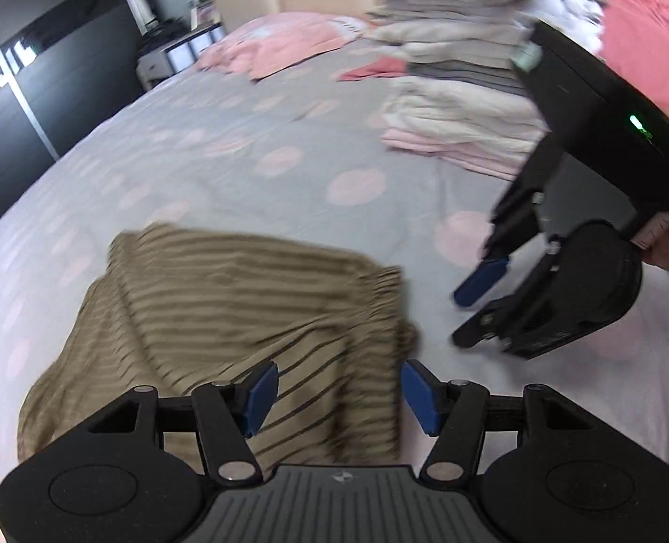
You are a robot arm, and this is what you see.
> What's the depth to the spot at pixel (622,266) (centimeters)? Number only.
10.7
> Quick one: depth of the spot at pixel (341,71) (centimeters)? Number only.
67.7
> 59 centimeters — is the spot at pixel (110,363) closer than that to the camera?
yes
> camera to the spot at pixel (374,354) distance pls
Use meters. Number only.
0.223
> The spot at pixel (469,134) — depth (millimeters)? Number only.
331
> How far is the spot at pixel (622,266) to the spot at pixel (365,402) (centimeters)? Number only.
16.0
